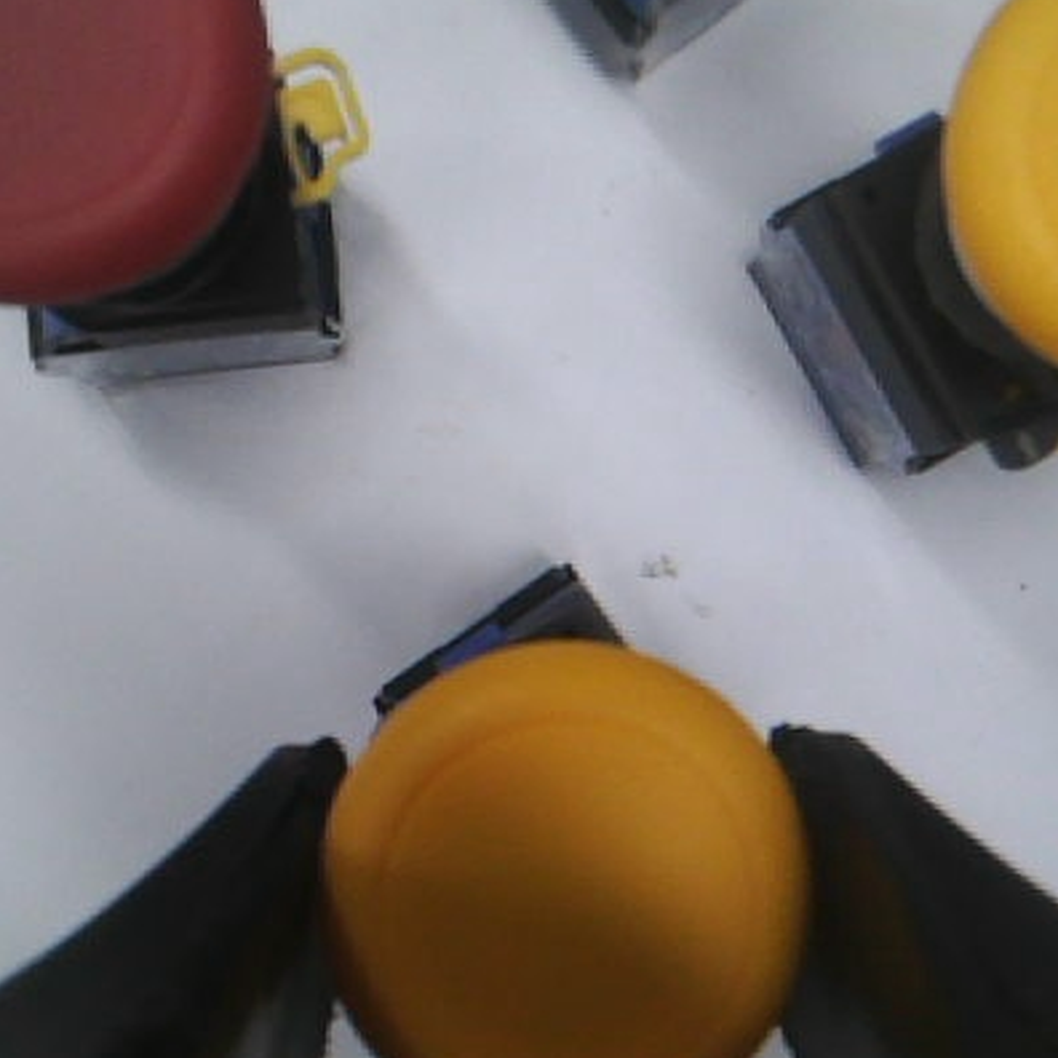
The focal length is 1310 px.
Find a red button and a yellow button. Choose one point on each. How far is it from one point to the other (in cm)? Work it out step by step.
Red button: at (25, 121), depth ≈ 10.0 cm
Yellow button: at (565, 842), depth ≈ 9.7 cm
Offset in the image plane ≈ 6.7 cm
Depth offset = 10.0 - 9.7 = 0.3 cm
Straight-line distance = √(offset in the image plane² + depth offset²) = √(6.7² + 0.3²) = 6.7 cm
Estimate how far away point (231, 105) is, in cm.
10.3
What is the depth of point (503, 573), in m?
0.177
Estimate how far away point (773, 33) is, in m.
0.181
